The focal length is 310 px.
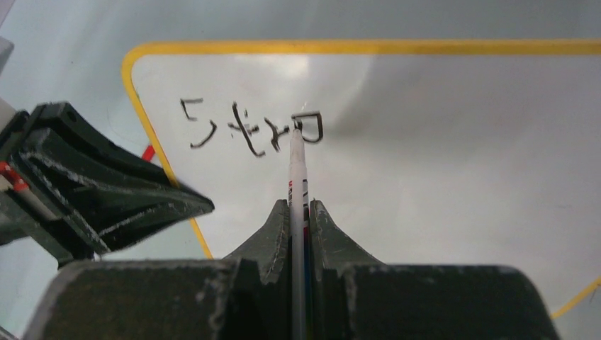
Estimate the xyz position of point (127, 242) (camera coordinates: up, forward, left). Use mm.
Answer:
(-54, 228, 133)

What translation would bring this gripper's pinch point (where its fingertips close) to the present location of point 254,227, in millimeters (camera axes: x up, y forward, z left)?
(-31, 111, 41)

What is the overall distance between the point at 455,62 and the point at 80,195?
0.770 ft

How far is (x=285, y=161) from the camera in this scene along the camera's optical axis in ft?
0.670

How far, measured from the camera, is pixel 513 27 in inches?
14.11

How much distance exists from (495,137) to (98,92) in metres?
0.478

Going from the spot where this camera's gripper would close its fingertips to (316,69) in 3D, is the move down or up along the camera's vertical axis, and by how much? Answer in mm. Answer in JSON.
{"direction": "up", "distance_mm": 70}

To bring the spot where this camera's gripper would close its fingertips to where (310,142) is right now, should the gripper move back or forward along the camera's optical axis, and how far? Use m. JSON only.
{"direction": "forward", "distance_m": 0.041}

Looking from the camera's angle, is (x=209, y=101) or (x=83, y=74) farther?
(x=83, y=74)

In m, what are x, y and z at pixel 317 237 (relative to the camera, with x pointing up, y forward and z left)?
(-0.020, 0.094, -0.005)

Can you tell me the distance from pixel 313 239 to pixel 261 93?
0.103 meters

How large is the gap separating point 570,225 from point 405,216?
4.25 inches

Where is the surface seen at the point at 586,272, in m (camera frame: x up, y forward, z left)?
(-0.077, 0.229, -0.215)

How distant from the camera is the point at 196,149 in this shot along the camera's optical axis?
0.207 meters

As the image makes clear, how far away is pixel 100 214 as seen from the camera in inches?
8.27

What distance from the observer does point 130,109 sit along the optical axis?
414mm

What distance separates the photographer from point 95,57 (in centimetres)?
43.0

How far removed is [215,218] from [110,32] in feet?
1.170

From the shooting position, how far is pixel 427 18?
373mm

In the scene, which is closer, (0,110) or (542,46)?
(542,46)

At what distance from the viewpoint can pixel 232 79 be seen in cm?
16.7

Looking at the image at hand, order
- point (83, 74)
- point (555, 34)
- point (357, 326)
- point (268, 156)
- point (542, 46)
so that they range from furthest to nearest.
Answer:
point (83, 74), point (555, 34), point (268, 156), point (542, 46), point (357, 326)

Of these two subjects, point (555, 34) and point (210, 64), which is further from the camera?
point (555, 34)

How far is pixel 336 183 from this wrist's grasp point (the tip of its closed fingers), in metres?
0.067

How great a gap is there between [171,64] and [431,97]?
14.1 cm

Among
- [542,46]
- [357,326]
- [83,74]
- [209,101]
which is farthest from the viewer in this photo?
[83,74]

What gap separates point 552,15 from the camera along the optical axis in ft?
1.162
